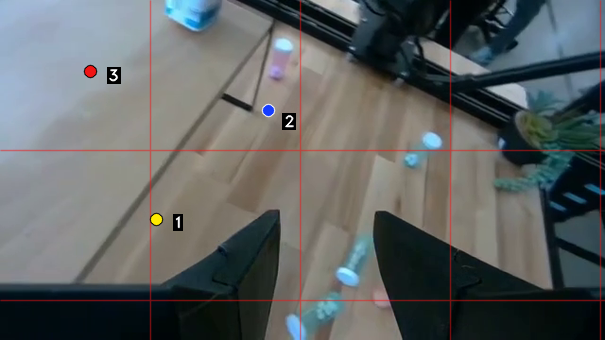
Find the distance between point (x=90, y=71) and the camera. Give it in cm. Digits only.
23.9

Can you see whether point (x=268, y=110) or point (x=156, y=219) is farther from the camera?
point (x=268, y=110)

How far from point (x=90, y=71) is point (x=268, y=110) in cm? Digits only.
25.2

